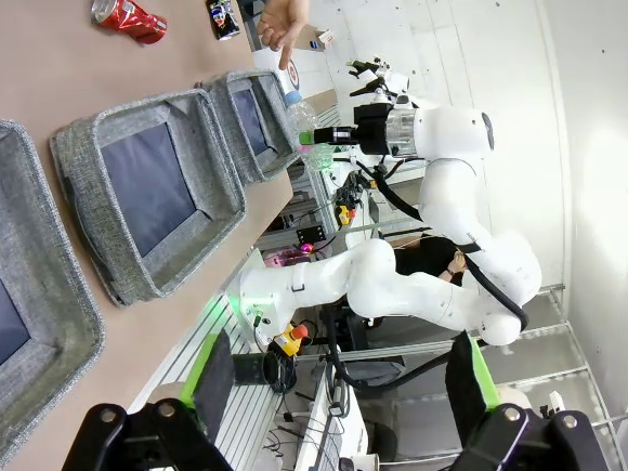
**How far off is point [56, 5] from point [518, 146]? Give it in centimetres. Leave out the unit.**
340.2

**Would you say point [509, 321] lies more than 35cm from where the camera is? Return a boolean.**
True

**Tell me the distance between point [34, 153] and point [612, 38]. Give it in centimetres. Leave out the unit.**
278.4

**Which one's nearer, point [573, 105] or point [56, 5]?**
point [56, 5]

